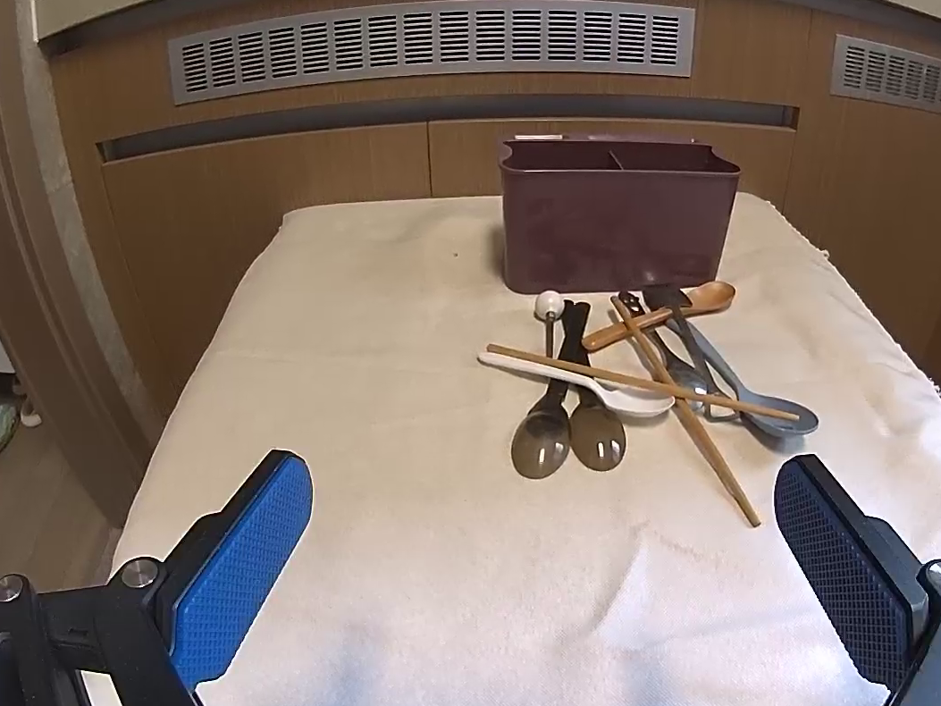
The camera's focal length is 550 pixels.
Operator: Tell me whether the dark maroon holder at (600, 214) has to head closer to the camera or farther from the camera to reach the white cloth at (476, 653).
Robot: Closer.
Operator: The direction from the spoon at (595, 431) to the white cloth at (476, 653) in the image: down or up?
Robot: Down.
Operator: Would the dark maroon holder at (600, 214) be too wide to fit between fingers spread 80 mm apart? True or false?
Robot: True.
